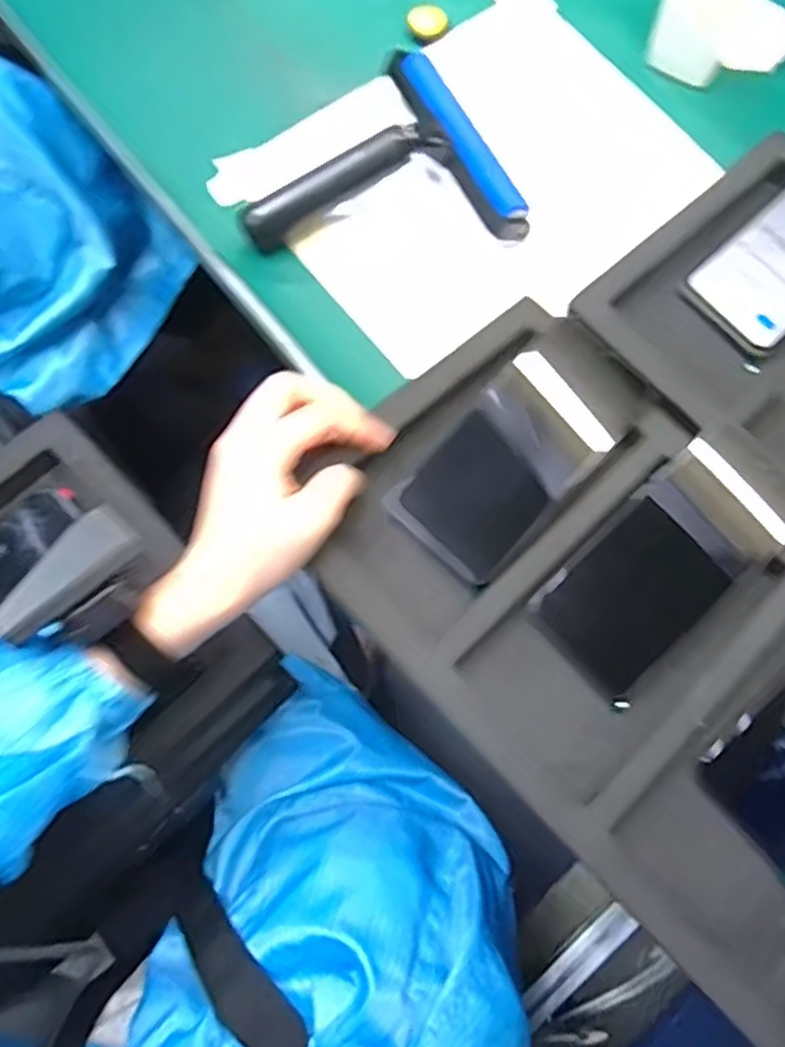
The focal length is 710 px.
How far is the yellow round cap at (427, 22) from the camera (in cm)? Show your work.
Edges: (405, 22), (449, 22)
Physical size: about 3.4 cm
Apparent size = 449 - 405 = 44 px
Distance from the camera = focal length * physical size / apparent size = 710 * 3.4 / 44 = 54.9 cm
